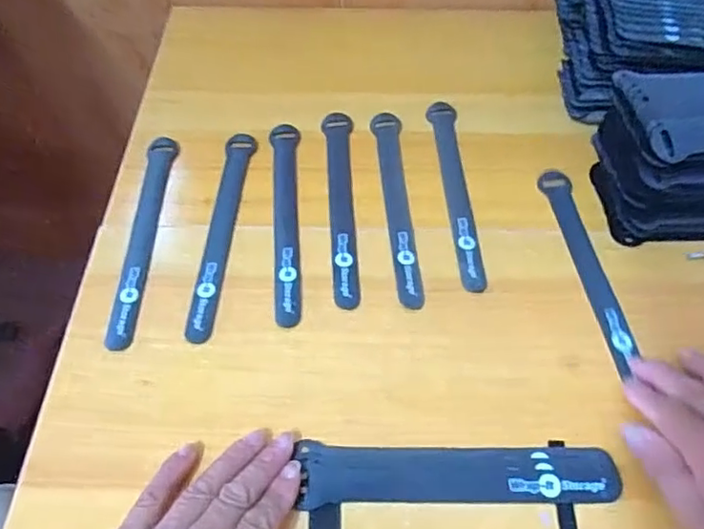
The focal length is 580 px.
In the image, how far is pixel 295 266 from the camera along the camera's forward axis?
445mm

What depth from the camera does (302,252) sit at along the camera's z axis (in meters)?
0.453

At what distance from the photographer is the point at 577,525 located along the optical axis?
0.346 metres

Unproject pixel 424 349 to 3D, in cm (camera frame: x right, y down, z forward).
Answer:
(5.1, 6.0, 41.3)

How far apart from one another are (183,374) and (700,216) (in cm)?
39.8

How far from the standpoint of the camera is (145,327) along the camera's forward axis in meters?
0.419

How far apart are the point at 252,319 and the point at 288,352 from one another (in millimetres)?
38

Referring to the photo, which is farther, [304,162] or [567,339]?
[304,162]

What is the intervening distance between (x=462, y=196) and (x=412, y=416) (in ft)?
0.628

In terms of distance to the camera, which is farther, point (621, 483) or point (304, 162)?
point (304, 162)

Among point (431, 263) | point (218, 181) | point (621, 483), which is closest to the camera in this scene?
point (621, 483)

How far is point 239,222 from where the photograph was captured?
0.471 meters

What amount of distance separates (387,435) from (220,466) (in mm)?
106

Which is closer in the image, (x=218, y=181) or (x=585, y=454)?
(x=585, y=454)

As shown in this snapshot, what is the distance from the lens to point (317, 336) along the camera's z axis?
1.363ft

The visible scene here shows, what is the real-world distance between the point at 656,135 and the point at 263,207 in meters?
0.295

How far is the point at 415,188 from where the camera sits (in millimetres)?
488

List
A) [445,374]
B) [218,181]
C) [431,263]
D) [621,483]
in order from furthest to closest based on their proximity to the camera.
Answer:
1. [218,181]
2. [431,263]
3. [445,374]
4. [621,483]

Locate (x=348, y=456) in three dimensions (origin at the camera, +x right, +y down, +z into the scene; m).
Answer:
(-0.002, 0.121, 0.367)

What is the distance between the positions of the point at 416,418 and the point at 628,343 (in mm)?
158

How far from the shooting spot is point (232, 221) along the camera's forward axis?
0.473m

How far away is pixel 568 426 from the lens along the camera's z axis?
37.8 centimetres

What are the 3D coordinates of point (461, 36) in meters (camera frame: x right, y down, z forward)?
(0.118, -0.247, 0.634)
